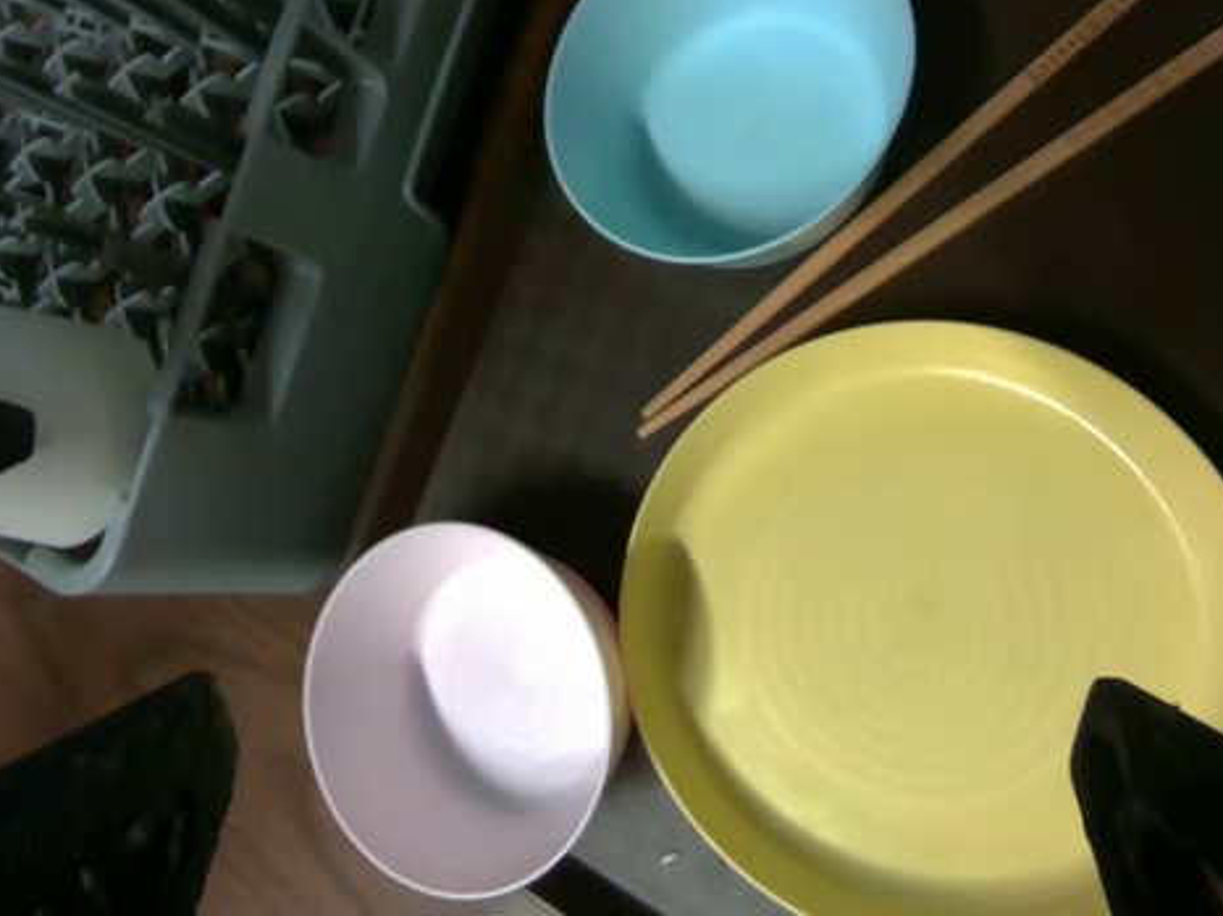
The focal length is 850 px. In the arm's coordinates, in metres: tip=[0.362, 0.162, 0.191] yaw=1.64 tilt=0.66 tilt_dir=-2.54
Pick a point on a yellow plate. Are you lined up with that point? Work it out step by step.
Yellow plate: at (946, 539)
Where the gripper would land, going straight down: (867, 623)
Error right in the picture ≈ 0.025 m
Error up in the picture ≈ 0.026 m
Picture right, in the arm's axes = (cos(yaw), sin(yaw)) = (cos(1.64), sin(1.64)) = (-0.069, 0.998)
Picture up, in the arm's axes = (-sin(yaw), cos(yaw)) = (-0.998, -0.069)
Move = error right · picture right + error up · picture up = 0.025 · (-0.069, 0.998) + 0.026 · (-0.998, -0.069) = (-0.028, 0.023) m
Target = tip + move = (0.362, 0.162) + (-0.028, 0.023) = (0.334, 0.185) m
Distance to move = √((-0.028)² + 0.023²) = 0.036 m
Lined up (within 0.02 m)? 0.036 ≥ 0.02, so no
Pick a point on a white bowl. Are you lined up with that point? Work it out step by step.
White bowl: at (468, 694)
Where the gripper would land, going straight down: (867, 623)
Error right in the picture ≈ -0.150 m
Error up in the picture ≈ -0.032 m
Picture right, in the arm's axes = (cos(yaw), sin(yaw)) = (cos(1.64), sin(1.64)) = (-0.069, 0.998)
Picture up, in the arm's axes = (-sin(yaw), cos(yaw)) = (-0.998, -0.069)
Move = error right · picture right + error up · picture up = -0.150 · (-0.069, 0.998) + (-0.032) · (-0.998, -0.069) = (0.042, -0.147) m
Target = tip + move = (0.362, 0.162) + (0.042, -0.147) = (0.404, 0.015) m
Distance to move = √(0.042² + (-0.147)²) = 0.153 m
Lined up (within 0.02 m)? 0.153 ≥ 0.02, so no
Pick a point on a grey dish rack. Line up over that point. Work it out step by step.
Grey dish rack: at (122, 145)
Where the gripper would land, going straight down: (867, 623)
Error right in the picture ≈ -0.347 m
Error up in the picture ≈ 0.218 m
Picture right, in the arm's axes = (cos(yaw), sin(yaw)) = (cos(1.64), sin(1.64)) = (-0.069, 0.998)
Picture up, in the arm's axes = (-sin(yaw), cos(yaw)) = (-0.998, -0.069)
Move = error right · picture right + error up · picture up = -0.347 · (-0.069, 0.998) + 0.218 · (-0.998, -0.069) = (-0.194, -0.361) m
Target = tip + move = (0.362, 0.162) + (-0.194, -0.361) = (0.168, -0.199) m
Distance to move = √((-0.194)² + (-0.361)²) = 0.410 m
Lined up before the move (within 0.02 m)? 0.410 ≥ 0.02, so no
